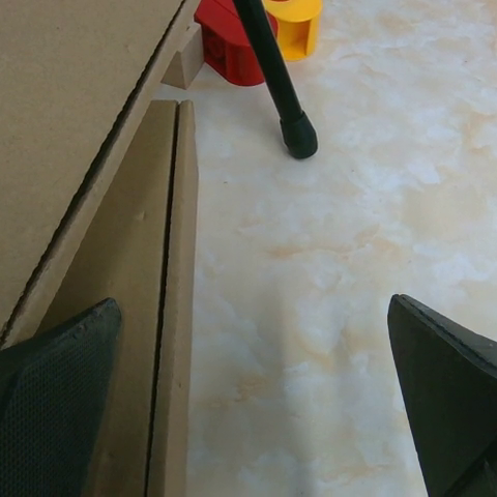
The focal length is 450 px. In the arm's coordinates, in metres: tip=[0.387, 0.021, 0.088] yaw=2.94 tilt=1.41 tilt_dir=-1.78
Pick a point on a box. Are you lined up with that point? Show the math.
Box: pixel (130, 266)
Where the gripper would land, going straight down: (254, 368)
Offset right in the picture ~ -0.043 m
Offset up in the picture ~ 0.015 m
Picture right, in the arm's axes = (cos(yaw), sin(yaw)) = (cos(2.94), sin(2.94)) = (-0.980, 0.200)
Picture up, in the arm's axes = (-sin(yaw), cos(yaw)) = (-0.200, -0.980)
Move = offset right * picture right + offset up * picture up = -0.043 * (-0.980, 0.200) + 0.015 * (-0.200, -0.980) = (0.039, -0.023) m
Target = tip + move = (0.387, 0.021) + (0.039, -0.023) = (0.426, -0.002) m
Length of the move = sqrt(0.039**2 + (-0.023)**2) = 0.045 m
Lined up (within 0.02 m)? 0.045 >= 0.02, so no
